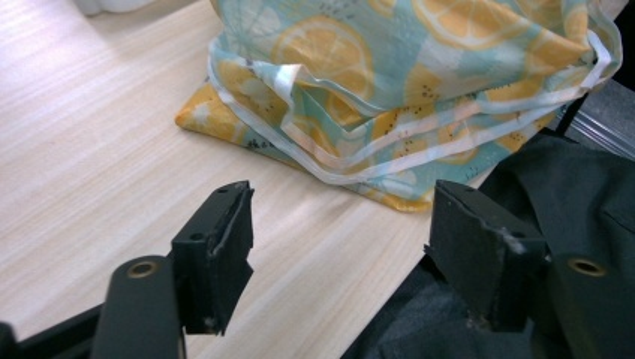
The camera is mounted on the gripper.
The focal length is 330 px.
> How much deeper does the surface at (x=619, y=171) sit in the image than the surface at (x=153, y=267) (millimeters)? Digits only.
200
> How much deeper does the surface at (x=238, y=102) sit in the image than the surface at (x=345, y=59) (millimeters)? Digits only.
29
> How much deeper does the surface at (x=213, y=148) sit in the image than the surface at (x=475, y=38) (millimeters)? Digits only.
48
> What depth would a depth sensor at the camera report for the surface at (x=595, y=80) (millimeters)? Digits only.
176
